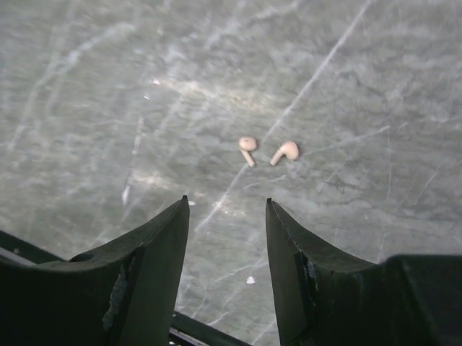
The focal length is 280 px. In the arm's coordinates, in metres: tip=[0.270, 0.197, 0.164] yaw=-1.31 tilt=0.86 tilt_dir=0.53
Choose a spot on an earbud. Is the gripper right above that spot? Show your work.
Earbud: pixel (289, 149)
Spot straight below the gripper: (276, 181)
Offset right in the picture ≈ 0.015 m
Offset up in the picture ≈ 0.032 m
Picture right, in the arm's axes = (cos(yaw), sin(yaw)) = (cos(-1.31), sin(-1.31)) = (0.258, -0.966)
Picture up, in the arm's axes = (-sin(yaw), cos(yaw)) = (0.966, 0.258)
Move = offset right × picture right + offset up × picture up = 0.015 × (0.258, -0.966) + 0.032 × (0.966, 0.258) = (0.035, -0.006) m
New position = tip + move = (0.270, 0.197) + (0.035, -0.006) = (0.305, 0.191) m
Distance to move = √(0.035² + (-0.006)²) = 0.036 m
Lined up (within 0.02 m)? 0.036 ≥ 0.02, so no
